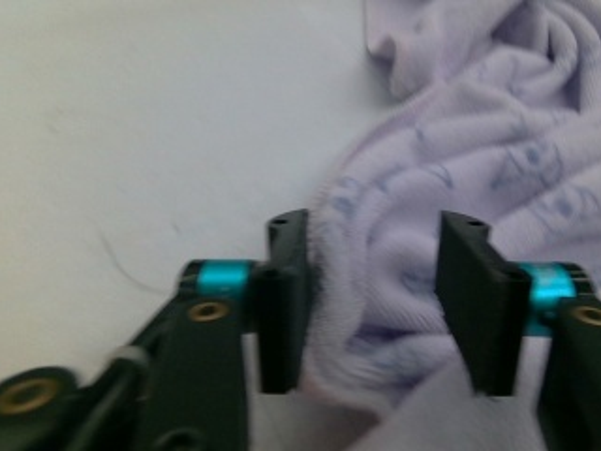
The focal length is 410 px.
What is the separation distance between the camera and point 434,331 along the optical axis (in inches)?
4.33

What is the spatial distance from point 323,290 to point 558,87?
17.6 cm

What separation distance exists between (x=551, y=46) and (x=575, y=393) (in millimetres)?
209

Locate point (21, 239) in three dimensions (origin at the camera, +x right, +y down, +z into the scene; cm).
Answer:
(-8.9, 0.5, 13.8)

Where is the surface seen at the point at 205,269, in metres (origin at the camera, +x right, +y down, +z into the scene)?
(-0.018, 0.008, 0.080)

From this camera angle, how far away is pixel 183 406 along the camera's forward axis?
0.050 meters

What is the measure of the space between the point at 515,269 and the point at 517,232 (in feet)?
0.273

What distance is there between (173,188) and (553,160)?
0.148 m

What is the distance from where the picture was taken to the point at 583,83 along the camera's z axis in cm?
19.0

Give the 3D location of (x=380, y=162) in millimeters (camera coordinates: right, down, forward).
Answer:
(30, -24, 151)

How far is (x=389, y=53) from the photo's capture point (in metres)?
0.205

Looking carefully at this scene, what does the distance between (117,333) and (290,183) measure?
0.257 ft

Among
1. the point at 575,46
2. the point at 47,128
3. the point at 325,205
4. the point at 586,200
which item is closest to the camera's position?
the point at 325,205

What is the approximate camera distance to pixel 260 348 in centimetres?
7.7

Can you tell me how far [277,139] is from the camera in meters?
0.173

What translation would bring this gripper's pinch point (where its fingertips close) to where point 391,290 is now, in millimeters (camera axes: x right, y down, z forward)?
(7, 11, 3)

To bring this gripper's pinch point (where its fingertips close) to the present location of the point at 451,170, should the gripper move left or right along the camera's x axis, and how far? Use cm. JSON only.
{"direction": "right", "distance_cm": 3.9}

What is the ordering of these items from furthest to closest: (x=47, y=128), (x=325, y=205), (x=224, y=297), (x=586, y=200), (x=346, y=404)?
1. (x=47, y=128)
2. (x=586, y=200)
3. (x=325, y=205)
4. (x=346, y=404)
5. (x=224, y=297)

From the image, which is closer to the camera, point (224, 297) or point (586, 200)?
point (224, 297)

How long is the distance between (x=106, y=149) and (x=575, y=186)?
181 mm

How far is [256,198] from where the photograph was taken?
15.5 cm

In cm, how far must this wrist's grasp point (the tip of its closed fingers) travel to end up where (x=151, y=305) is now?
6.9

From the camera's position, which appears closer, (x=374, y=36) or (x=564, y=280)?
(x=564, y=280)

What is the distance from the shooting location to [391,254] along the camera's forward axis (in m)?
0.125

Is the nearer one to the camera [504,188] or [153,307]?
[153,307]

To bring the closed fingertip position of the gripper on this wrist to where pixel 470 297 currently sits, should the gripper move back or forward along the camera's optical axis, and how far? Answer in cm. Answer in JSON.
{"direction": "back", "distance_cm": 3.1}

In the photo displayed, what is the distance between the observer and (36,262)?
13.4 centimetres
